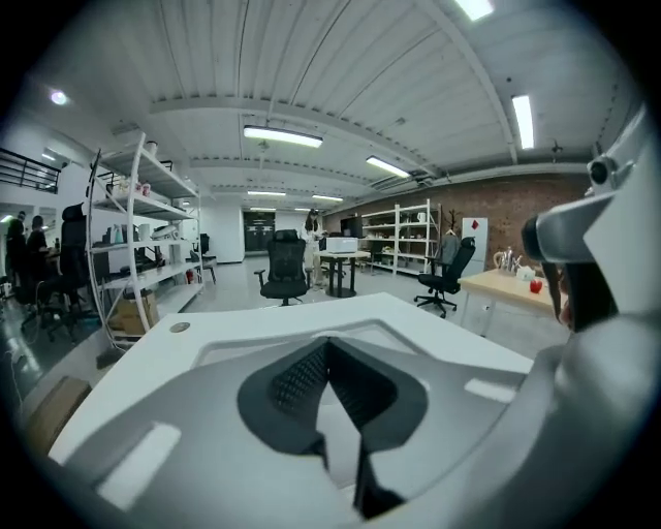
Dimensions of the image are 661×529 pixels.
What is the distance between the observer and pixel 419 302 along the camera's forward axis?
70.95 inches

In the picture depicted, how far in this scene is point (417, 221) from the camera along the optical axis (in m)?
2.888

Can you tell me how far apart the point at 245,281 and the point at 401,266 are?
10.829 ft

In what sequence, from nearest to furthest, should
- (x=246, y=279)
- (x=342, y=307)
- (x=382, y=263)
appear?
1. (x=342, y=307)
2. (x=246, y=279)
3. (x=382, y=263)

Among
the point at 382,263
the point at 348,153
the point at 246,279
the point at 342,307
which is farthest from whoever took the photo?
the point at 382,263

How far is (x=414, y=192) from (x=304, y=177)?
246.3 centimetres

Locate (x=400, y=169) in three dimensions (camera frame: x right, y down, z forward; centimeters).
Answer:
(109.4, -145.7, 211.0)

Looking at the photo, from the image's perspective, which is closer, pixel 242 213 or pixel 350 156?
pixel 350 156

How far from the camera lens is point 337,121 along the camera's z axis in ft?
4.549

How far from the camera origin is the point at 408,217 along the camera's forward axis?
3.092 metres

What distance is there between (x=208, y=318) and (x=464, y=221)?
9.470 feet

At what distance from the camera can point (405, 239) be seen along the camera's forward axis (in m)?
2.940

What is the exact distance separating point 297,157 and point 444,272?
2746mm

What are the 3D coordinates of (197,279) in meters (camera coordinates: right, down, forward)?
(-2.052, 0.260, 1.978)

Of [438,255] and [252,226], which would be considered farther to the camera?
[252,226]

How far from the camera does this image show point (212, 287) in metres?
2.081

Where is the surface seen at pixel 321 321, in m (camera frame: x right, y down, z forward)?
(-0.016, 0.110, 0.278)

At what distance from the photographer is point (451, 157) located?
6.019ft

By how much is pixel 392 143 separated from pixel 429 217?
1.359 meters

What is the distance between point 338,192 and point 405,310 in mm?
4351

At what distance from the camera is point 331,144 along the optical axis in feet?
6.456

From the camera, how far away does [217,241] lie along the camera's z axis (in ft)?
12.382

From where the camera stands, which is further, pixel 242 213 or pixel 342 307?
pixel 242 213
